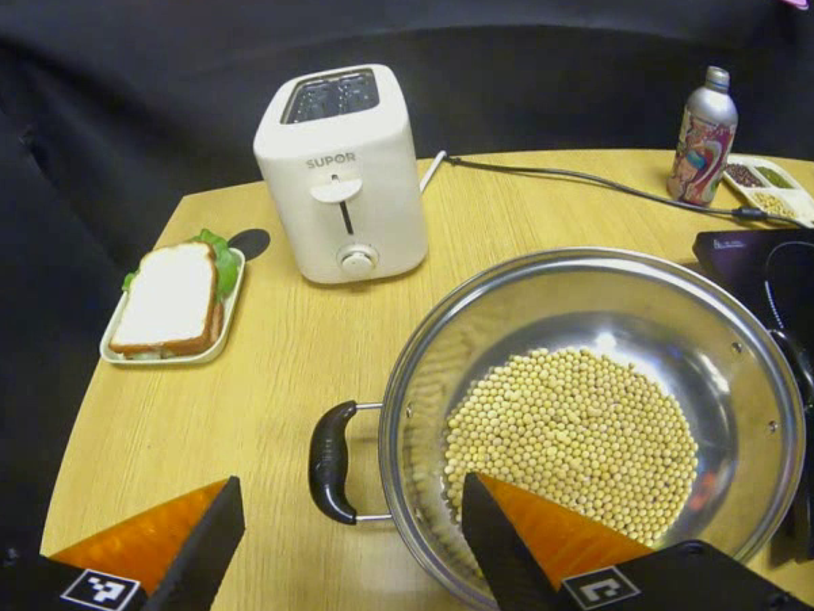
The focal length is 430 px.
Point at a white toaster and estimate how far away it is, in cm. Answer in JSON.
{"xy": [336, 153], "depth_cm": 27.7}
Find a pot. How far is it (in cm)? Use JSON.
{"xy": [600, 300], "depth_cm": 26.2}
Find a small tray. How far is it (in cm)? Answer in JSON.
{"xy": [107, 354], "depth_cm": 34.5}
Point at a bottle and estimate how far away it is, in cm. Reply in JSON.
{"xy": [696, 140], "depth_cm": 31.2}
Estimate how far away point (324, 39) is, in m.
0.419
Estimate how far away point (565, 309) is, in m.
0.271
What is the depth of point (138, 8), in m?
0.353
